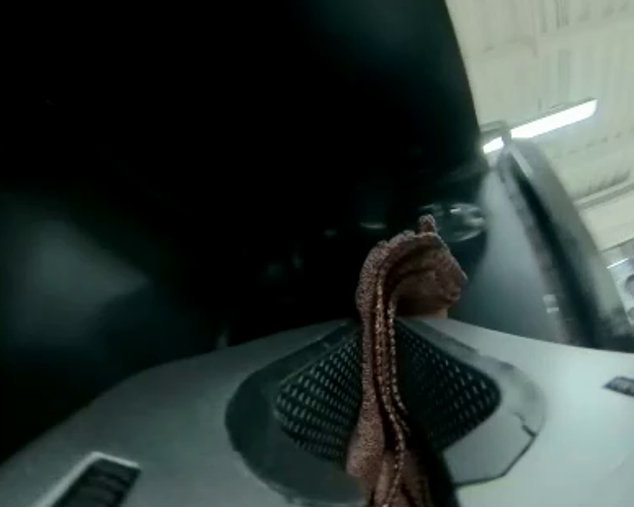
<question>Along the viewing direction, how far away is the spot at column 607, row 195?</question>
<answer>about 1.867 metres</answer>
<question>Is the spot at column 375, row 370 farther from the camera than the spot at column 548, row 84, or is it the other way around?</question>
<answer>the spot at column 548, row 84</answer>
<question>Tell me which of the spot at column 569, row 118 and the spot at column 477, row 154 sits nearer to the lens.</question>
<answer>the spot at column 477, row 154</answer>
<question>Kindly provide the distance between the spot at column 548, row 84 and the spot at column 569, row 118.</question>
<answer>about 0.393 metres</answer>
